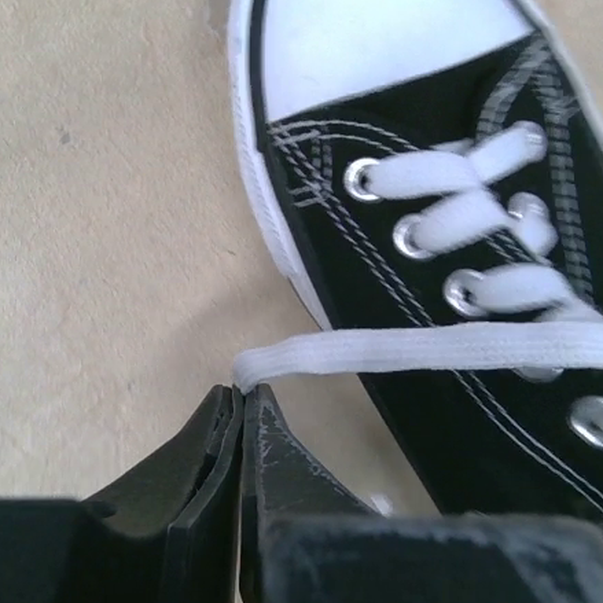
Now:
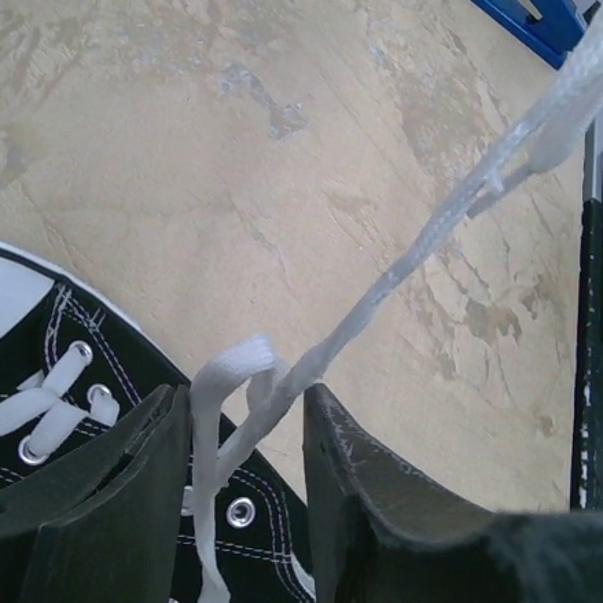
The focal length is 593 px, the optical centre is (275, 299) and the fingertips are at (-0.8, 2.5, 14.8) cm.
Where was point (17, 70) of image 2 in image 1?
out of view
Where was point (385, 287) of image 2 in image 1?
out of view
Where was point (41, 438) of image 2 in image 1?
[434, 226]
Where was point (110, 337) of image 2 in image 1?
[576, 140]
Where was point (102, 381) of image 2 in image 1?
[541, 193]
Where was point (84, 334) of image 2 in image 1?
[542, 119]
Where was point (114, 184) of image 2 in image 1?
out of view
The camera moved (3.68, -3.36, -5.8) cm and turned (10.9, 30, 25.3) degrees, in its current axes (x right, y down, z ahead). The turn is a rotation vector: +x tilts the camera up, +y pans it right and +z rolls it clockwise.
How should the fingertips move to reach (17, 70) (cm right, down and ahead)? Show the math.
In image 1: out of view, so can't triangulate
Depth ≈ 27.4 cm
Right of the camera ≈ -12.1 cm
Down from the camera ≈ -10.7 cm
From the fingertips = (right, down, depth) - fingertips = (-12.1, -10.7, 27.4) - (-0.8, 2.5, 14.8) = (-11.3, -13.2, 12.6) cm
If I closed now, would that point be between the fingertips? no
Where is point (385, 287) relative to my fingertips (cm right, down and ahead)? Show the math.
In image 1: out of view, so can't triangulate
Depth ≈ 32.3 cm
Right of the camera = (x - centre x) * depth / focal length = (385 - 275) * 32.3 / 593 = 6.0 cm
Down from the camera = (y - centre y) * depth / focal length = (287 - 299) * 32.3 / 593 = -0.7 cm
From the fingertips = (right, down, depth) - fingertips = (6.0, -0.7, 32.3) - (-0.8, 2.5, 14.8) = (6.8, -3.2, 17.5) cm
If I closed now, would that point be between the fingertips? no
